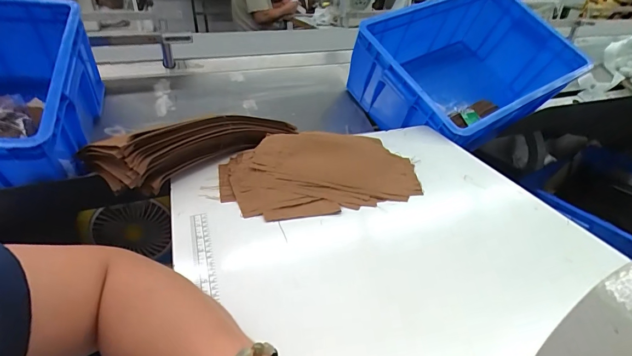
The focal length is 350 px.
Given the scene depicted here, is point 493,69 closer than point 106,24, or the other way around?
point 493,69

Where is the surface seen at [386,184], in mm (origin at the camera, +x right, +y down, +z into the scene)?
(110, 10, 548)

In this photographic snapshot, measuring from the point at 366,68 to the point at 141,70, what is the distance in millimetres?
544

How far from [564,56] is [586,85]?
11.53 inches

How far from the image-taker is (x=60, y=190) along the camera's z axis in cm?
64.6

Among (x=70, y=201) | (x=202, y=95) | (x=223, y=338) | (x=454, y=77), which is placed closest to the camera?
(x=223, y=338)

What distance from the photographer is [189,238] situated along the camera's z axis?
0.454m

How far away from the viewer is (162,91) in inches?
31.84

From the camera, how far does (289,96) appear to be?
904 millimetres

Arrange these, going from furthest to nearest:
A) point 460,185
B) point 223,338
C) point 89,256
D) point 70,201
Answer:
point 70,201, point 460,185, point 89,256, point 223,338

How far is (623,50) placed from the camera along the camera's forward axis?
3.995 feet

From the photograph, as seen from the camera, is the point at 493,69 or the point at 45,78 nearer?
the point at 45,78

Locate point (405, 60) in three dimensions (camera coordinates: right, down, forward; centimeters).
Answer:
(26.2, -34.4, 102.8)

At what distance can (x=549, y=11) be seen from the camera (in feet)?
6.027

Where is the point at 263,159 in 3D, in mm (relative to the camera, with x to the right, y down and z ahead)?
(-82, -30, 551)

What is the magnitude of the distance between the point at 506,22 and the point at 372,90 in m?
0.465

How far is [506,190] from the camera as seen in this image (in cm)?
55.0

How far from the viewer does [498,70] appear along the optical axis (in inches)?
42.40

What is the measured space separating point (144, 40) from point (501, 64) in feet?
3.256

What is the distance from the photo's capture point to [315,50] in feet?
3.306

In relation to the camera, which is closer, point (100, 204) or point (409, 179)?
point (409, 179)

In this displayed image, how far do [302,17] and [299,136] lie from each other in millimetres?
1618

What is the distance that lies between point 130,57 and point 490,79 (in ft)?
3.260
